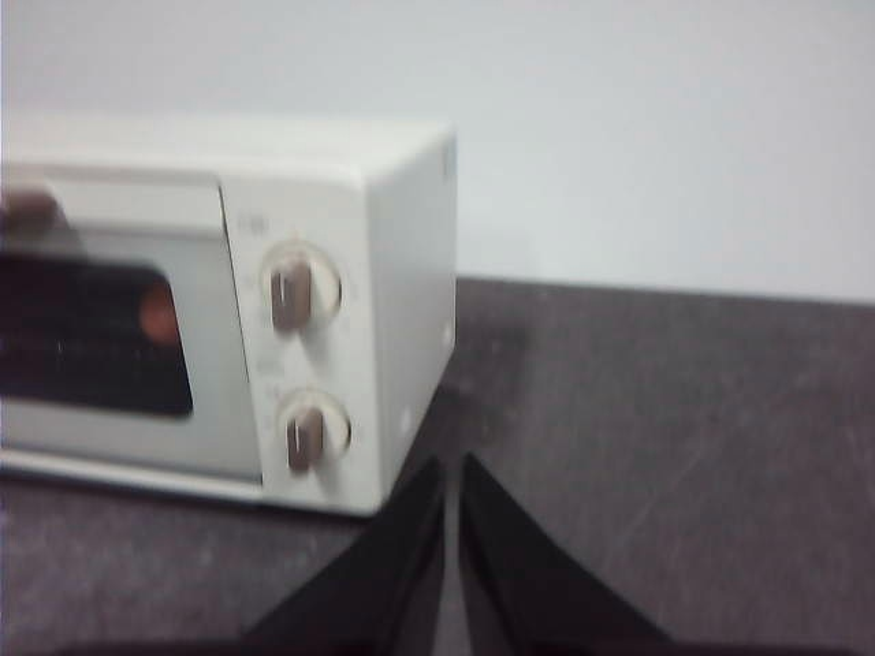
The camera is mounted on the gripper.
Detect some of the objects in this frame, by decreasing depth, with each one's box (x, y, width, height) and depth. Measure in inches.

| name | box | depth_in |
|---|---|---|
| orange round object | [139, 284, 41, 62] | 11.7 |
| white toy microwave oven | [0, 112, 457, 402] | 10.9 |

